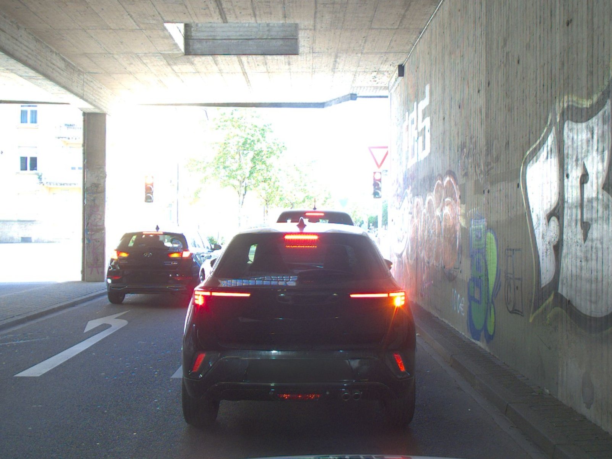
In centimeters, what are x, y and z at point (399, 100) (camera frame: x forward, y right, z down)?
(1430, 218, -288)

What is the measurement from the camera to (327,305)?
169 inches

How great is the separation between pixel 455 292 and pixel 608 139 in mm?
4759

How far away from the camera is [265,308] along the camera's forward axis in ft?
14.3

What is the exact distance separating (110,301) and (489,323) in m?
7.99

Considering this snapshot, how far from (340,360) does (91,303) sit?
925 centimetres

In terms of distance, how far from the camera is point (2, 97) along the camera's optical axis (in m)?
17.0

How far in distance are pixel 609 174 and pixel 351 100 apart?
12.5 metres

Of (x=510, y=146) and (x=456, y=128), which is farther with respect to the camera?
(x=456, y=128)

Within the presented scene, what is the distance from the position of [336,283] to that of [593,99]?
241cm

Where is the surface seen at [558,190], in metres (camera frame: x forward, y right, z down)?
(5.38, 2.23, -0.33)

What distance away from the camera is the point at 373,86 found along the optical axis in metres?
15.6

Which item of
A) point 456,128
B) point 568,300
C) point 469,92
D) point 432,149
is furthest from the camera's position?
point 432,149

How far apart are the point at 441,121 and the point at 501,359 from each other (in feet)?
14.5

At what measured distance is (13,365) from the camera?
22.6 feet

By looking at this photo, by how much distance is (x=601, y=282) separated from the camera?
4.57 m

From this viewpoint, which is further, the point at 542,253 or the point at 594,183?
the point at 542,253

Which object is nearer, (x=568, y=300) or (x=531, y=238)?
(x=568, y=300)

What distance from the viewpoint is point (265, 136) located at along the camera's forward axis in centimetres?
5439

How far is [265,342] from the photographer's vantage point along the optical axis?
14.0ft

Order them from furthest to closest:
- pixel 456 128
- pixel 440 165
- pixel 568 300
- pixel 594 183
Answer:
pixel 440 165, pixel 456 128, pixel 568 300, pixel 594 183

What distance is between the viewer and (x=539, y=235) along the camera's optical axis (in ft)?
18.9

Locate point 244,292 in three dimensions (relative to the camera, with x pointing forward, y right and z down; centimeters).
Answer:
(433, -42, 42)
